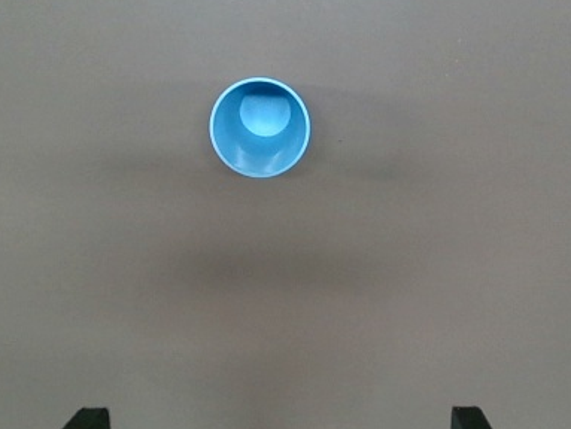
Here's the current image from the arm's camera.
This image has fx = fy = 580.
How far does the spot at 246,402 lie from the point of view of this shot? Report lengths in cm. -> 66.6
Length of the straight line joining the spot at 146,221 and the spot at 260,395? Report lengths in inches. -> 9.4
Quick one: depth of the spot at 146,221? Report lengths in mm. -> 593
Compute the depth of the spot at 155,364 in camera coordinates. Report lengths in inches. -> 25.5
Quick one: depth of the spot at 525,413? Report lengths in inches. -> 26.4
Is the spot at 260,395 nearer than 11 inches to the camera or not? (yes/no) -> no
